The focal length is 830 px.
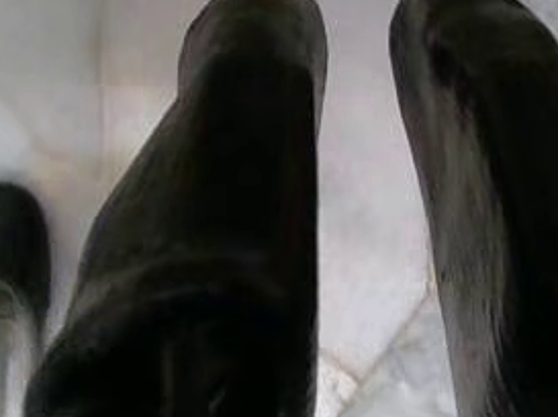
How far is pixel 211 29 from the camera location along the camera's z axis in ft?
0.28

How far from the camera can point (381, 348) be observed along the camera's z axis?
675 mm

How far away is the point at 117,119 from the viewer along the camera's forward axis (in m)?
0.63

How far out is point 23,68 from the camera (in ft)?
2.05

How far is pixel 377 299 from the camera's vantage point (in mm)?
667
